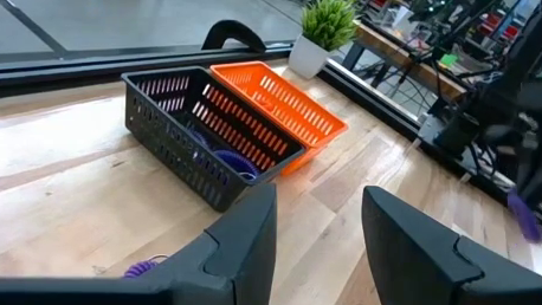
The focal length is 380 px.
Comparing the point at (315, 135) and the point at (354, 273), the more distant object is the point at (315, 135).
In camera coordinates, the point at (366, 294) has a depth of 33.8 centimeters.
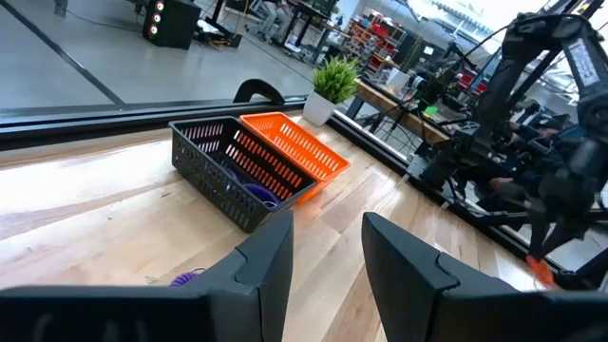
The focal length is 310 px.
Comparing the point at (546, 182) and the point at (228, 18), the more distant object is the point at (228, 18).
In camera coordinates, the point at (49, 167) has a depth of 28.0 centimeters.
